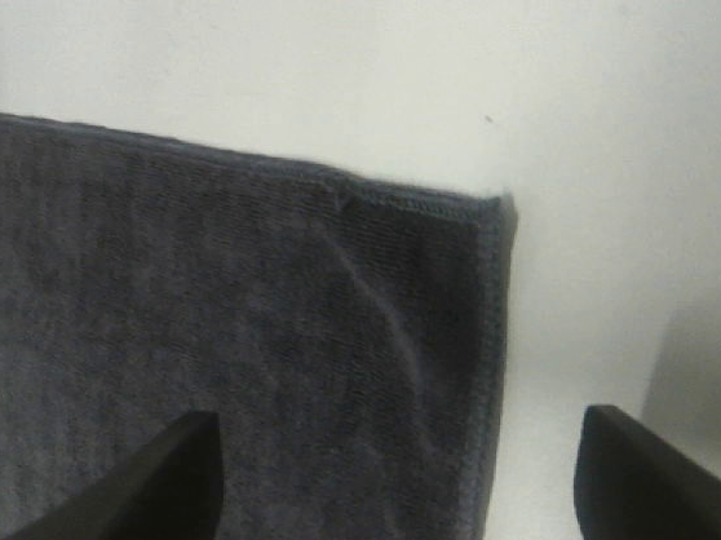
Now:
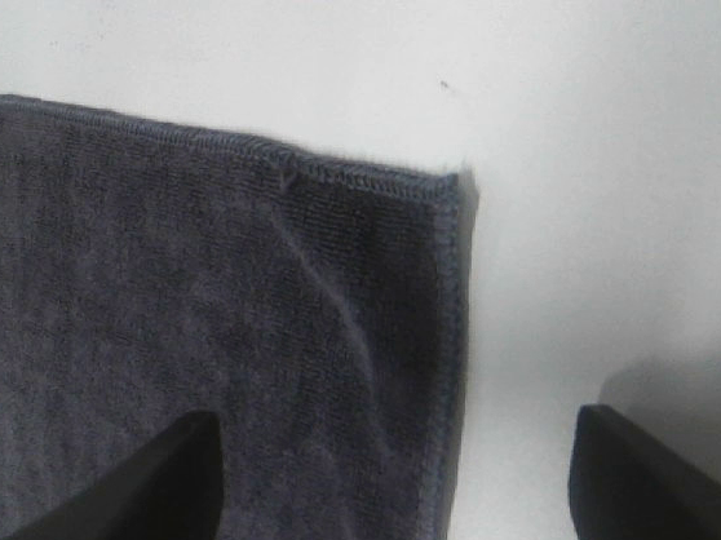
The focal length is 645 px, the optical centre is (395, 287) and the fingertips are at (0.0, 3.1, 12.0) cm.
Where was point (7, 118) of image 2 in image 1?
[72, 144]
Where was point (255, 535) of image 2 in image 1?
[300, 528]
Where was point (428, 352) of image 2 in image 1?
[469, 356]
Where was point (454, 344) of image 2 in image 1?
[493, 349]
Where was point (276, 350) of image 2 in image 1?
[325, 355]
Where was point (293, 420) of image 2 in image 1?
[340, 420]
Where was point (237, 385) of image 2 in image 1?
[286, 388]
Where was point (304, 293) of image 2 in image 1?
[353, 304]
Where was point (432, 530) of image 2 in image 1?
[471, 520]
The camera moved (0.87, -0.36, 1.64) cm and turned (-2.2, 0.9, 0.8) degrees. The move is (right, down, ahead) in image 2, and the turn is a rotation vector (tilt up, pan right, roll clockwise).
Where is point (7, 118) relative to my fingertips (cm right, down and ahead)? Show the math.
Match in image 1: (72, 144)
Lens distortion: small
Without the rotation = (72, 144) rotated by (2.2, -0.9, -0.8) degrees = (54, 121)
Disparity in x = 54 - 7 = 47 px
Pixels from centre = 54 - 395 = -341 px
Depth = (focal length * move right - pixels from centre * move ahead) / disparity = (645 * 0.87 - (-341) * 1.64) / 47 = (561.15 - (-559.24)) / 47 = 1120.39 / 47 = 23.8 cm
Right of the camera = (x - centre x) * depth / focal length = (7 - 395) * 23.8 / 645 = -14.3 cm
Down from the camera = (y - centre y) * depth / focal length = (118 - 287) * 23.8 / 645 = -6.2 cm
From the fingertips = (right, down, depth) - fingertips = (-14.3, -6.2, 23.8) - (0.0, 3.1, 12.0) = (-14.3, -9.3, 11.8) cm
Would the fingertips close on that exact spot? no
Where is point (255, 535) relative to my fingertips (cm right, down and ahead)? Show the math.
Match in image 1: (300, 528)
Lens distortion: small
Without the rotation = (300, 528) rotated by (2.2, -0.9, -0.8) degrees = (294, 502)
Disparity in x = 294 - 255 = 39 px
Pixels from centre = 294 - 395 = -101 px
Depth = (focal length * move right - pixels from centre * move ahead) / disparity = (645 * 0.87 - (-101) * 1.64) / 39 = (561.15 - (-165.64)) / 39 = 726.79 / 39 = 18.6 cm
Right of the camera = (x - centre x) * depth / focal length = (255 - 395) * 18.6 / 645 = -4.0 cm
Down from the camera = (y - centre y) * depth / focal length = (535 - 287) * 18.6 / 645 = 7.2 cm
From the fingertips = (right, down, depth) - fingertips = (-4.0, 7.2, 18.6) - (0.0, 3.1, 12.0) = (-4.0, 4.1, 6.6) cm
Would the fingertips close on that exact spot? no
